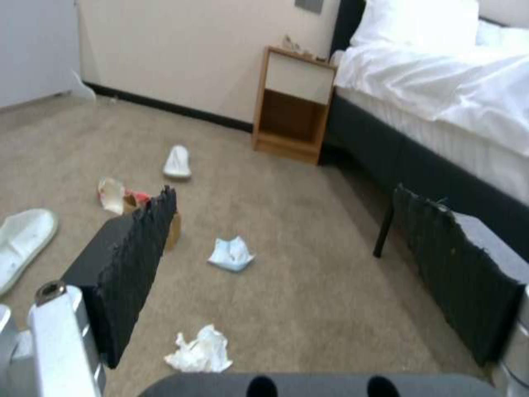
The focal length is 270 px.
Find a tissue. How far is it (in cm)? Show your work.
Pixel: (201, 349)
Endpoints: (164, 359), (227, 345)
Apparent size = √((227 − 164)² + (359 − 345)²) = 65 px
Real size ≈ 11.8 cm
Depth = focal length × real size ÷ apparent size = 270 × 11.8 ÷ 65 = 49.0 cm
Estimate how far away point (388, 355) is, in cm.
63.3
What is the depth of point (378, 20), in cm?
149.0
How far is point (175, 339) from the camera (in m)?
0.54
